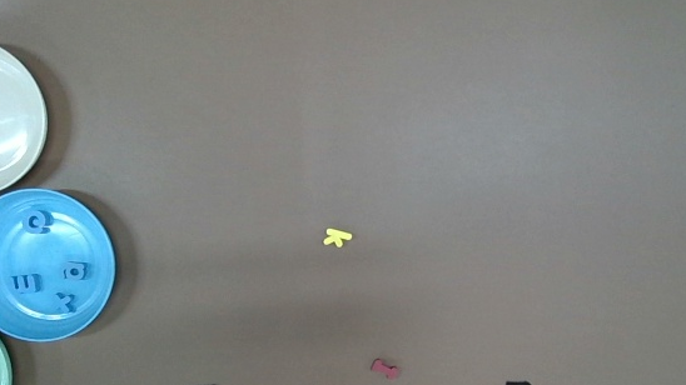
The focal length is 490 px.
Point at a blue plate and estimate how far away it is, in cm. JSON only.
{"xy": [54, 266], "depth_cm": 63.7}
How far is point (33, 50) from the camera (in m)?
0.625
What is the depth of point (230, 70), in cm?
62.2
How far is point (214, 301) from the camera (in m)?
0.642
